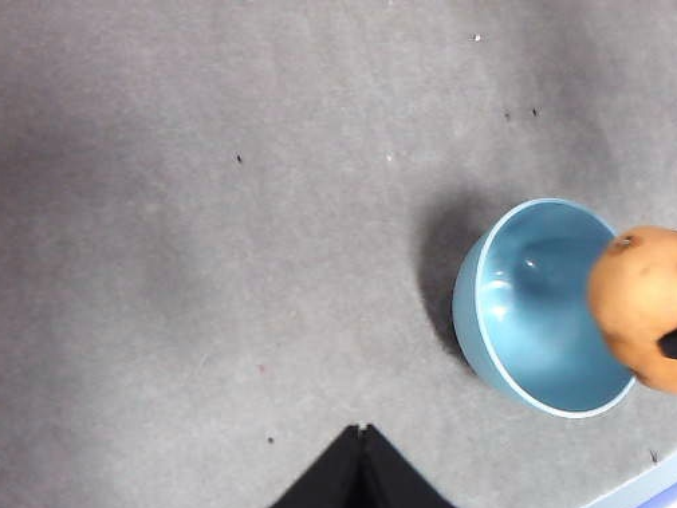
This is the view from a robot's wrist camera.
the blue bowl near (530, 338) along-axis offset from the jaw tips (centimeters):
24.8
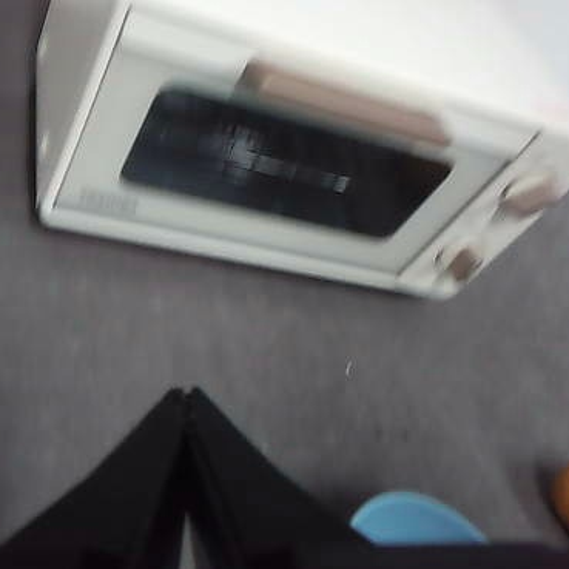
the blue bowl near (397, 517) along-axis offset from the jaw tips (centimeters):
23.0
